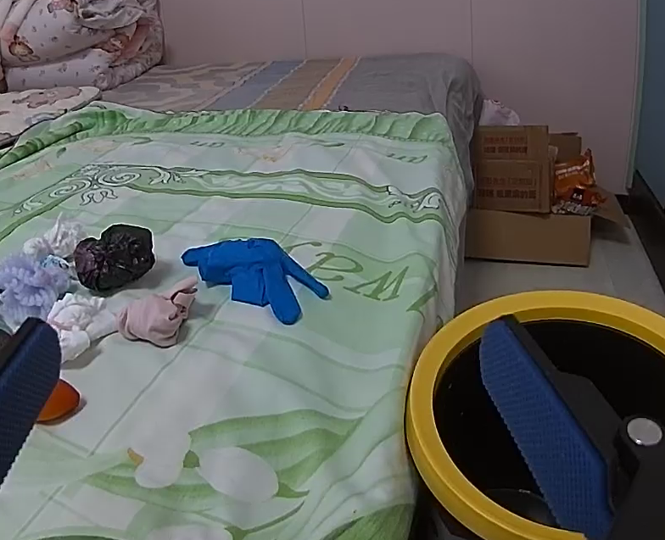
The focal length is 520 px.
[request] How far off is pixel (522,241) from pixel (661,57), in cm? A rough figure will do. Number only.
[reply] 73
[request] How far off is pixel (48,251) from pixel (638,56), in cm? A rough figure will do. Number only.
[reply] 179
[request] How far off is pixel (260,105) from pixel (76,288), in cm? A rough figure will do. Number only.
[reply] 81
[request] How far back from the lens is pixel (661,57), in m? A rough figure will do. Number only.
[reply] 1.27
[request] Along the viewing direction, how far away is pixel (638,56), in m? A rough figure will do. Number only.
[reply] 1.45
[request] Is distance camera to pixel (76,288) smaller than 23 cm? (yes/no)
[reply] No.
